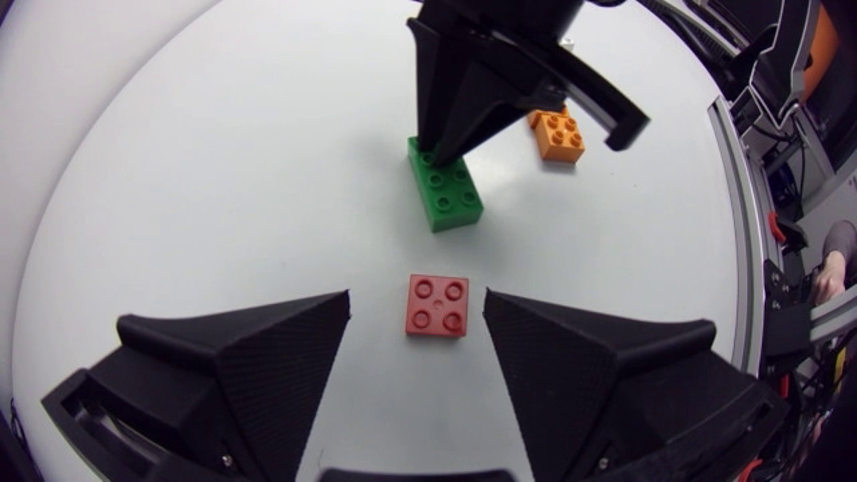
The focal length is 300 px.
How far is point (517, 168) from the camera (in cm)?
21.3
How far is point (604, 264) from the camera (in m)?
0.181
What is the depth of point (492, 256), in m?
0.184
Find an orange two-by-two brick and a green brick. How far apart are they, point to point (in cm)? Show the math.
Orange two-by-two brick: at (555, 126), depth ≈ 20.7 cm
Green brick: at (445, 182), depth ≈ 18.3 cm
Gap across the image ≈ 10.1 cm
Depth gap = 20.7 − 18.3 = 2.4 cm
Distance = √(gap across the image² + depth gap²) = √(10.1² + 2.4²) = 10.4 cm
